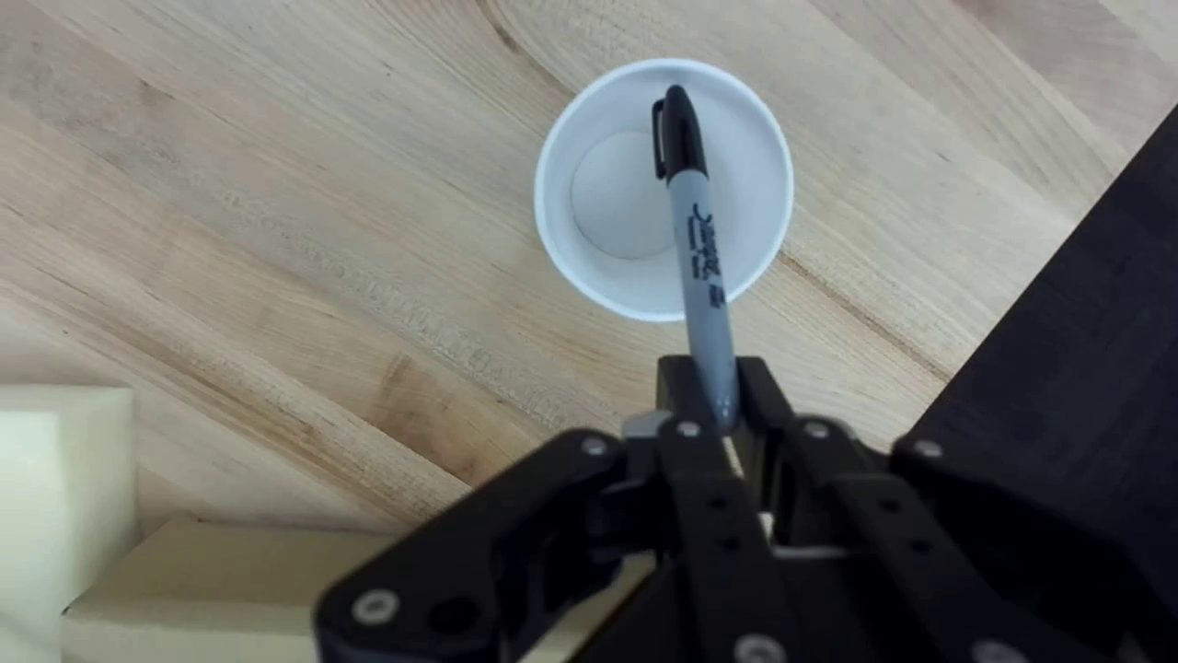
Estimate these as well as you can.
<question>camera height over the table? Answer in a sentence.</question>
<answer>The camera is at 341mm.</answer>
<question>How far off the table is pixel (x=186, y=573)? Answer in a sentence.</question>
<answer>It's 53mm up.</answer>
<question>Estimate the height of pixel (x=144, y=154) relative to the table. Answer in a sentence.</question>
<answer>Its height is 0mm.</answer>
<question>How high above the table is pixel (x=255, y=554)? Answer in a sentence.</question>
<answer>Its height is 31mm.</answer>
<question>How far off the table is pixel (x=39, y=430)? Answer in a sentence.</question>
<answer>It's 50mm up.</answer>
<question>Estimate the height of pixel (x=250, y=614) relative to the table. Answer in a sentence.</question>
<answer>Its height is 75mm.</answer>
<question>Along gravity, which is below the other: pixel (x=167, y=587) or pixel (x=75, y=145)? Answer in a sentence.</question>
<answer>It's pixel (x=75, y=145).</answer>
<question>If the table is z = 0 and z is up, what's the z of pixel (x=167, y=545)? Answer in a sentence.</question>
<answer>Its height is 32mm.</answer>
